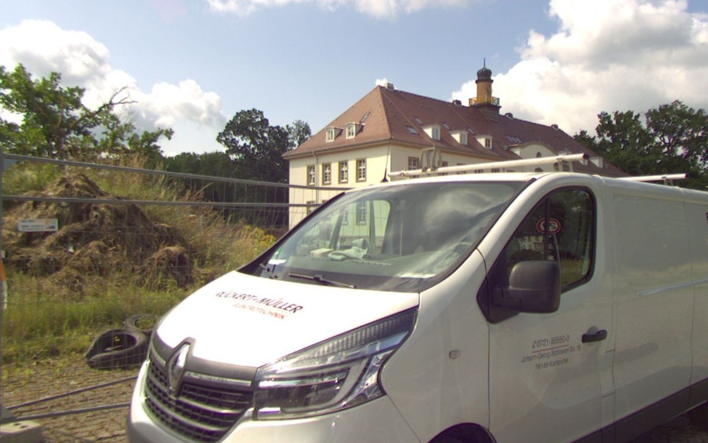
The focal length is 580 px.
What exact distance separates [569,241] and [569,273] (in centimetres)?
36

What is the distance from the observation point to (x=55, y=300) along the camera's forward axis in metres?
7.27

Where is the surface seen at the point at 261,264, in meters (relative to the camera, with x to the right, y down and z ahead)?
(-0.61, 0.28, 3.86)

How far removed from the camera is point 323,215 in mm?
4086

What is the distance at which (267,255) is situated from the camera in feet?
12.8

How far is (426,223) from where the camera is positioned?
4.57 metres

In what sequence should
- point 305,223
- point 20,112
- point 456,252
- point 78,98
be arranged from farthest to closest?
point 78,98
point 20,112
point 305,223
point 456,252

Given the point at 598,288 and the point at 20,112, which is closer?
the point at 598,288

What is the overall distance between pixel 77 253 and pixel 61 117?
194ft

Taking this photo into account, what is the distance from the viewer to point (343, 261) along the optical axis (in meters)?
3.35

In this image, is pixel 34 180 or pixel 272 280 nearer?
pixel 272 280

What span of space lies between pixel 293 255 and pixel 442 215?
1734 mm

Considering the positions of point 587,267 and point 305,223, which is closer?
point 587,267

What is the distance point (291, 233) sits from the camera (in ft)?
13.2

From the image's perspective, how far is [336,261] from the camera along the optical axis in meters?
3.34

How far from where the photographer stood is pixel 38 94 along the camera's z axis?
199 ft

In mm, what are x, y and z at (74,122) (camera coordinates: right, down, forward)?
(-27580, -9432, 57444)

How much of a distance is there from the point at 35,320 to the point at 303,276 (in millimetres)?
5120

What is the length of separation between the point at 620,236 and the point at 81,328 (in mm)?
6192

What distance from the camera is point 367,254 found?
11.1ft

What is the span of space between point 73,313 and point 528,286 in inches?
237

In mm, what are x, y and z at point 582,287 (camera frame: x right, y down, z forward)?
(1269, 353, 3203)

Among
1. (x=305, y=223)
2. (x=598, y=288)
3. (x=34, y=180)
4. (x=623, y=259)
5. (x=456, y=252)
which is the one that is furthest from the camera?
(x=34, y=180)
